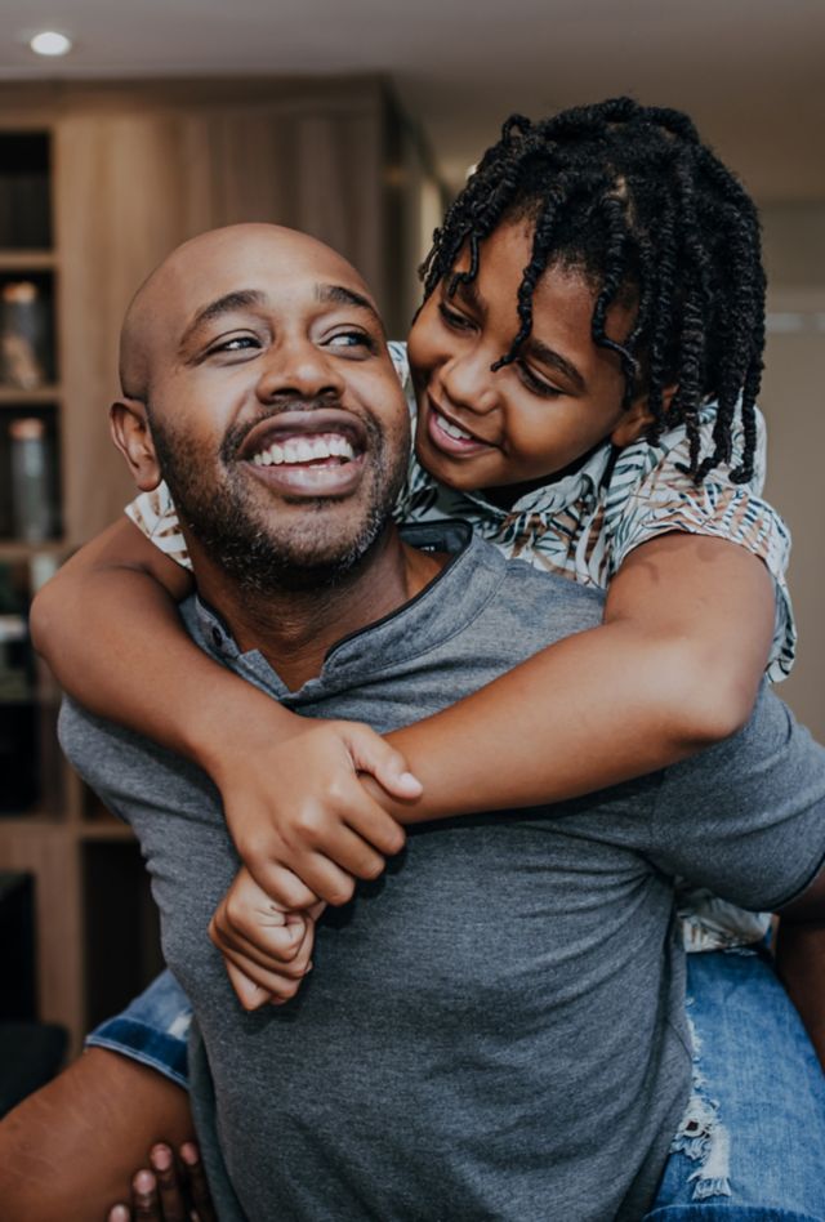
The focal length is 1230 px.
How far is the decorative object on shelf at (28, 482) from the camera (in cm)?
331.2
